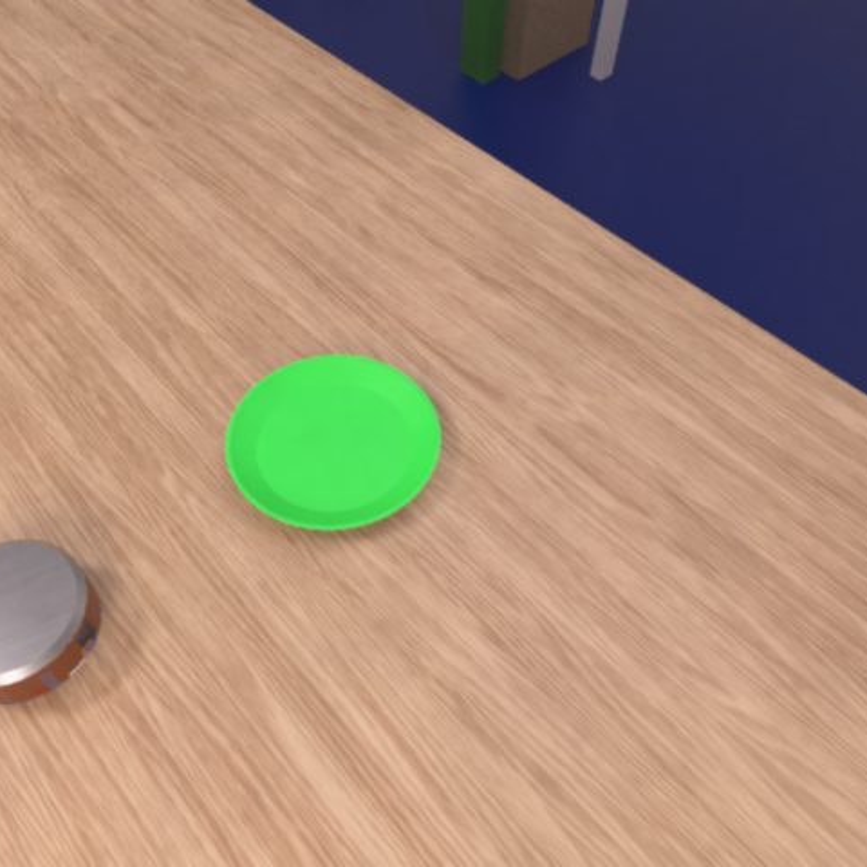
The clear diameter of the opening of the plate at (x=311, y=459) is 5.2in.
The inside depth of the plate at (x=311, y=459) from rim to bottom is 0.4in.
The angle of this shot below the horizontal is 54°.
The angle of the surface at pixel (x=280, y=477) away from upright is 90°.
